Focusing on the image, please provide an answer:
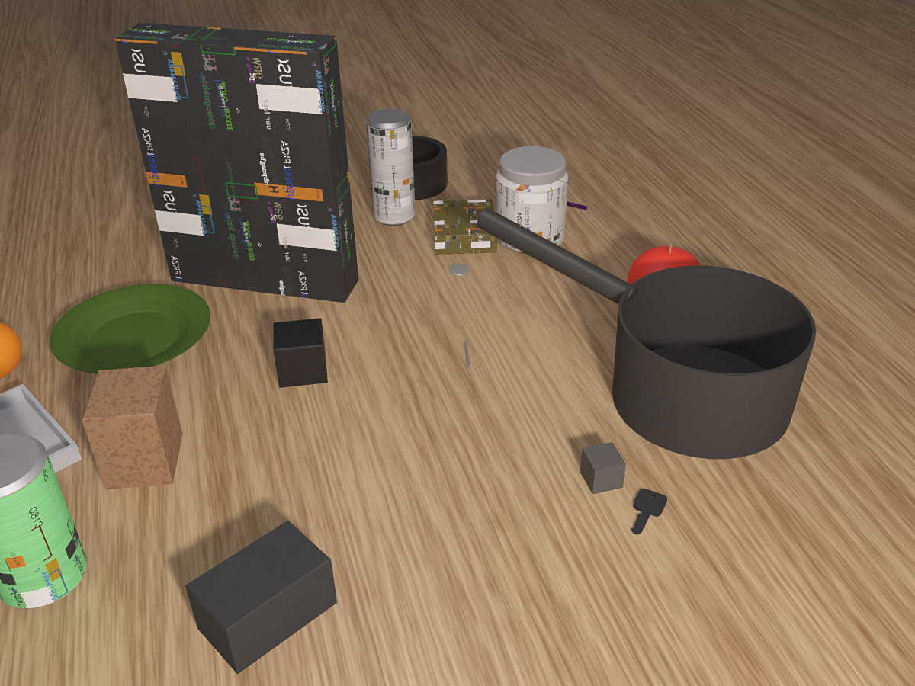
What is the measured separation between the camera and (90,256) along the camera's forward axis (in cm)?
110.7

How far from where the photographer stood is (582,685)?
0.64 m

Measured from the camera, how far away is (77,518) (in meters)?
0.77

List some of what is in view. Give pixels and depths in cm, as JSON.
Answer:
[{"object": "coin", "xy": [459, 269], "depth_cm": 106.8}]

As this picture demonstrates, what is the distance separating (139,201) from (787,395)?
0.85 m

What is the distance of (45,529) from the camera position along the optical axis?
66.2cm

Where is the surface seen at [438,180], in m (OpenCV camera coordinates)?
(-0.025, -0.211, 1.209)

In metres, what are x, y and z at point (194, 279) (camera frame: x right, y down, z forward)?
(-0.297, -0.072, 1.050)

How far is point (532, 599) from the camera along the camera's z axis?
69.6 cm

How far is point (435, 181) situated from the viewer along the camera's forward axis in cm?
120.6

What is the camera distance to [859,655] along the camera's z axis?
653 millimetres

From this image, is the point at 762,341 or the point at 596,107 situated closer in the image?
the point at 762,341

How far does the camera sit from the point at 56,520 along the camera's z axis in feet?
2.20

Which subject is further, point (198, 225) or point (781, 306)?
point (198, 225)

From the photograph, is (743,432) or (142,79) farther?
(142,79)

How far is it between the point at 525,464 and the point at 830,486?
25.7 cm

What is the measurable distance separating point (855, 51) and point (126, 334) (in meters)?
1.33

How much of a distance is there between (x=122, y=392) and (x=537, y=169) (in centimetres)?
51.3
